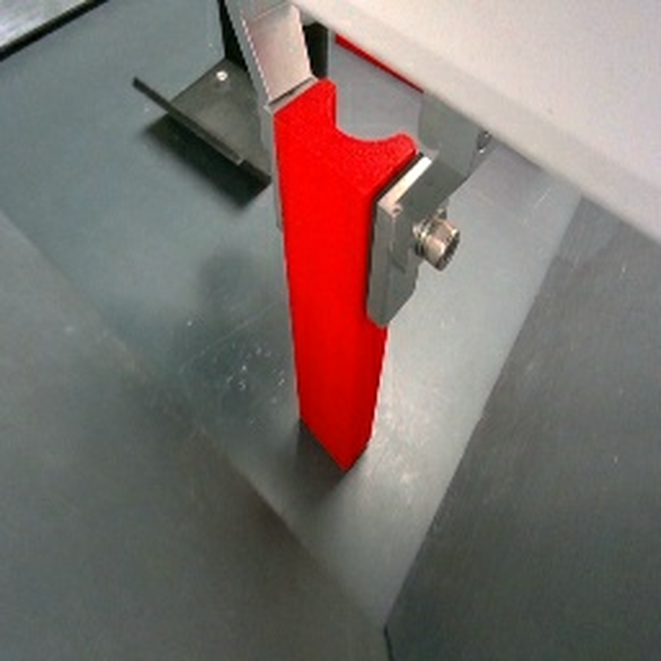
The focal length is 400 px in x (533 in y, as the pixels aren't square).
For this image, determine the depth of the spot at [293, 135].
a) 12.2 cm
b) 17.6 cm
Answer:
a
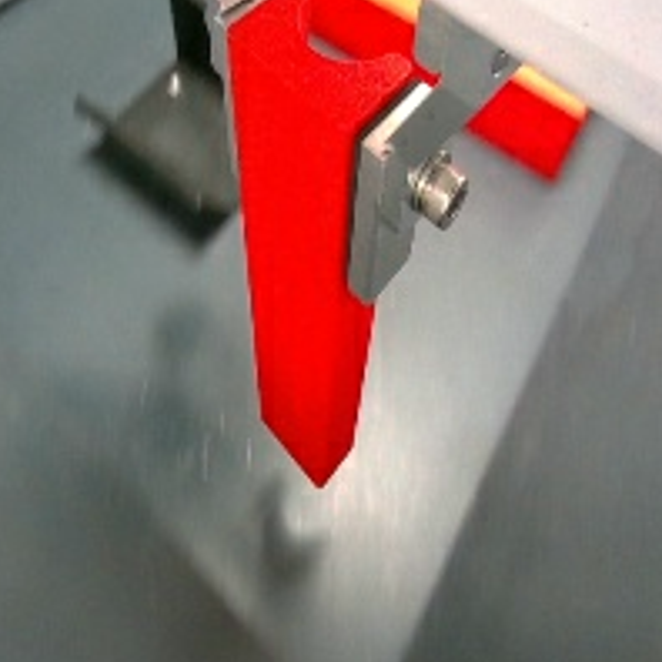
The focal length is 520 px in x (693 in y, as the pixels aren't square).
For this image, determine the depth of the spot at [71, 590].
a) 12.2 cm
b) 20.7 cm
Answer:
b
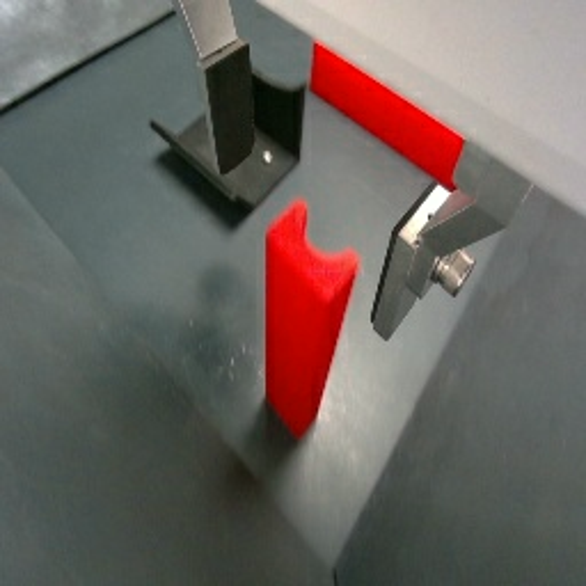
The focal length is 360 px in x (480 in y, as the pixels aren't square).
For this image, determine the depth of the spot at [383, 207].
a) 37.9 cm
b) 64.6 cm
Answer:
a
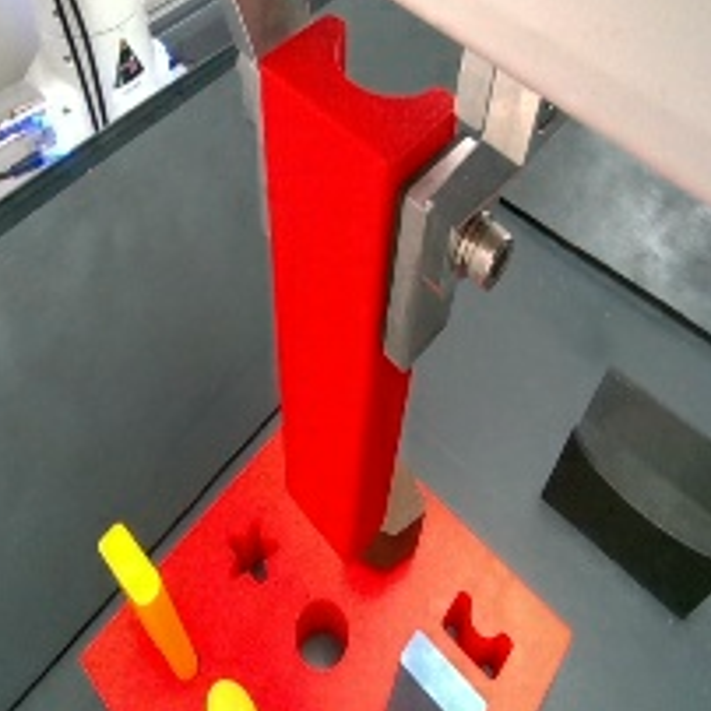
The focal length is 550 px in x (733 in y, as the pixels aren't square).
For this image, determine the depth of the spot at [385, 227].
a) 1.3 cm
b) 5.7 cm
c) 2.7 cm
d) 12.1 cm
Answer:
d
